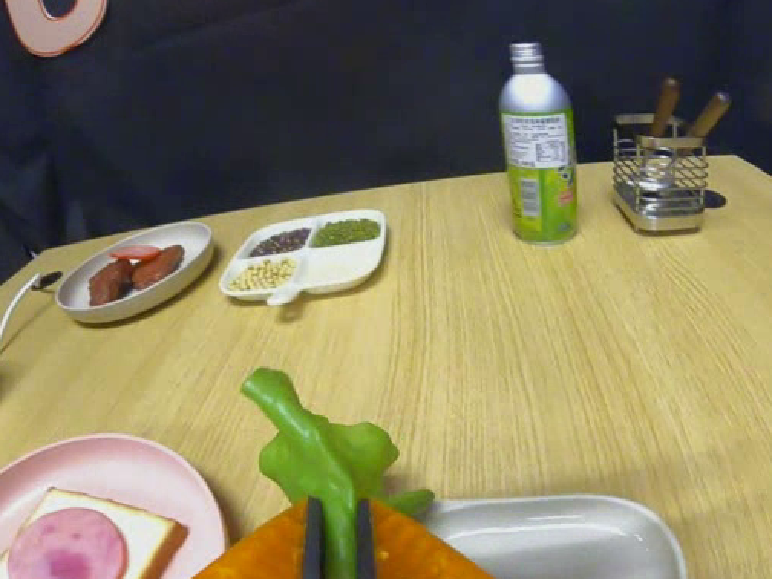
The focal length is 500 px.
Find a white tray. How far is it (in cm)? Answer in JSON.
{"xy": [331, 267], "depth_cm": 44.3}
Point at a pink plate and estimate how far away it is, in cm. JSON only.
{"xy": [114, 466], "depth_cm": 26.3}
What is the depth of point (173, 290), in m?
0.481
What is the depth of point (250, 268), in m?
0.480
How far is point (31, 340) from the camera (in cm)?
48.9
